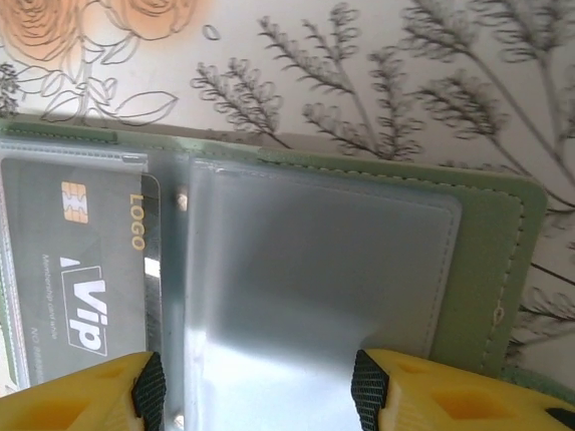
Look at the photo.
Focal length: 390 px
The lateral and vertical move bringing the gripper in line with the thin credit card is 0.05 metres left and 0.02 metres up.
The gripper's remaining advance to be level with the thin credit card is 0.03 metres.
